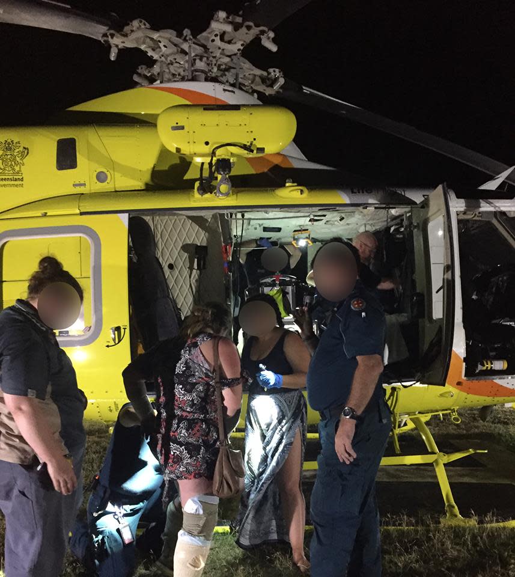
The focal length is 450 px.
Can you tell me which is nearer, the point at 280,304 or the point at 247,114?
the point at 247,114

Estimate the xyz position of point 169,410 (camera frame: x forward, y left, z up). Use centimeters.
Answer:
(232, 46, -63)

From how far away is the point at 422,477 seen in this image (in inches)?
176

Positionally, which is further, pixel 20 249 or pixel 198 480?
pixel 20 249

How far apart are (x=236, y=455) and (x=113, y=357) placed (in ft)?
5.23

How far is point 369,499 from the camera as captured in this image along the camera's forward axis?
90.0 inches

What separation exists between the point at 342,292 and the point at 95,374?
213 cm

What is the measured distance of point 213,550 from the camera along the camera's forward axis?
3.00 meters

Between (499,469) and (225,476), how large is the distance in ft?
12.2

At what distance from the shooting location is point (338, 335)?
2291 mm

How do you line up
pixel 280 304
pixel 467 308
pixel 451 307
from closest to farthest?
pixel 451 307
pixel 467 308
pixel 280 304

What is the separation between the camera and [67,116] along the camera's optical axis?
418cm

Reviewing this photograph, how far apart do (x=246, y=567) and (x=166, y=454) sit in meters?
1.11

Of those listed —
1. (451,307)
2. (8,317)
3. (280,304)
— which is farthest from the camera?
(280,304)

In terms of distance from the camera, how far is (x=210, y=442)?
2230mm

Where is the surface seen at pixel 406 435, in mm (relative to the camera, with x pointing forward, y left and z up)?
(5762, -1925, -1898)

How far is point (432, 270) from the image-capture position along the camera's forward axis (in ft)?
11.9

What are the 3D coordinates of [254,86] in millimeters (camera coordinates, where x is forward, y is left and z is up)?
(4723, 32, 2134)

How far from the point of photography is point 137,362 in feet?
8.35

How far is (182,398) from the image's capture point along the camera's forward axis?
7.40 ft

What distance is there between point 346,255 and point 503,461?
3.85 metres

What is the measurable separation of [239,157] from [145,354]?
225 centimetres

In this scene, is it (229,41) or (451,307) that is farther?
(229,41)
